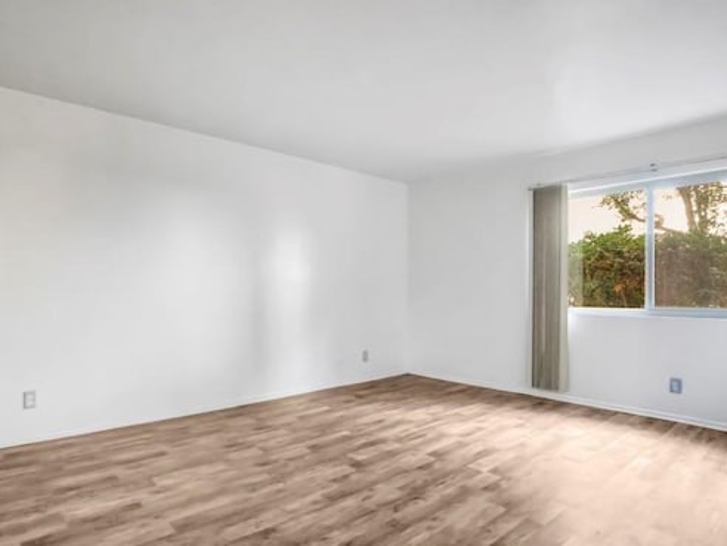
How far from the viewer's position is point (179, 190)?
145 inches

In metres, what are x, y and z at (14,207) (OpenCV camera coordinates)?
(-2.38, -0.44, 2.84)

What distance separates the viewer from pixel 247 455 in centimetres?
281

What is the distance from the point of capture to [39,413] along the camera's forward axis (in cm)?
288

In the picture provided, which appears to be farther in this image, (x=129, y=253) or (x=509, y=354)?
(x=509, y=354)

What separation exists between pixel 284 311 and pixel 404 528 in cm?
272

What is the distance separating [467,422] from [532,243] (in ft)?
6.60

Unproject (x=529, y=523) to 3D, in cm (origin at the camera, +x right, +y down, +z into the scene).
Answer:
(77, 116, 210)

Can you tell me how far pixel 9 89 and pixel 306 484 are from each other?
322cm

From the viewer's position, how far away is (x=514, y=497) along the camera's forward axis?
2343 millimetres

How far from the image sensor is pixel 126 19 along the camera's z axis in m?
2.16

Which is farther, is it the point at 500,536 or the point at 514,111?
the point at 514,111

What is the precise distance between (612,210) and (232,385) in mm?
3904

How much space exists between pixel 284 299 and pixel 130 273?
150 centimetres

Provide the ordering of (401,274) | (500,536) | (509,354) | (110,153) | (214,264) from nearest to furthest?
1. (500,536)
2. (110,153)
3. (214,264)
4. (509,354)
5. (401,274)

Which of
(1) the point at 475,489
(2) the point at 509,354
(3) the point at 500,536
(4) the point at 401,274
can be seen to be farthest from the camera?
(4) the point at 401,274

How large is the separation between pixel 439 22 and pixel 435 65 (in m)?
0.44

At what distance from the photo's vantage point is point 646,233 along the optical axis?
4150 millimetres

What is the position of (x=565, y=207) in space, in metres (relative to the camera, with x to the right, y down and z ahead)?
(1.92, -0.62, 4.42)

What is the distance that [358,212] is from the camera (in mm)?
5197

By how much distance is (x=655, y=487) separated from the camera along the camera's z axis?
2.56 meters

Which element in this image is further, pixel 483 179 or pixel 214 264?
pixel 483 179

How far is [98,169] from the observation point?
322cm
